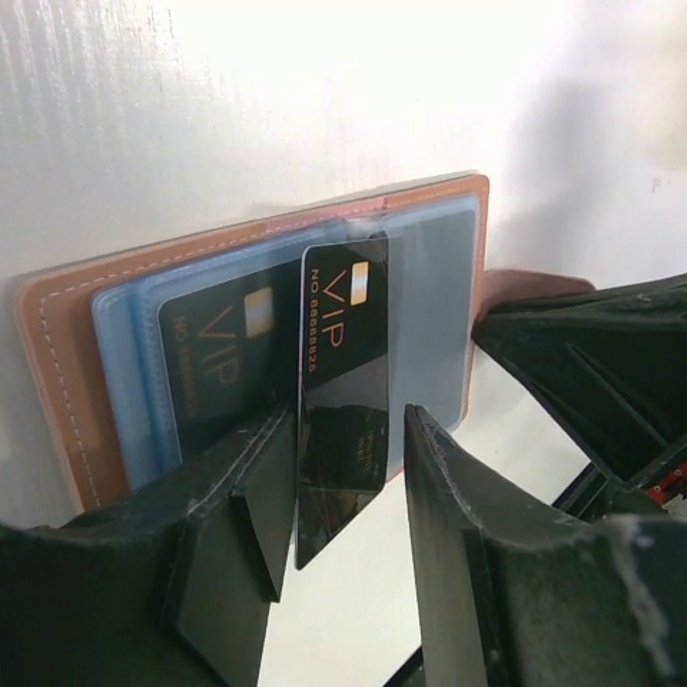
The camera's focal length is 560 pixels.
Compared with the fingertips, the card holder at (53, 301) sits off to the side by 0.054 m left.
The approach depth from the fingertips to the dark card at (347, 279) is about 0.025 m.
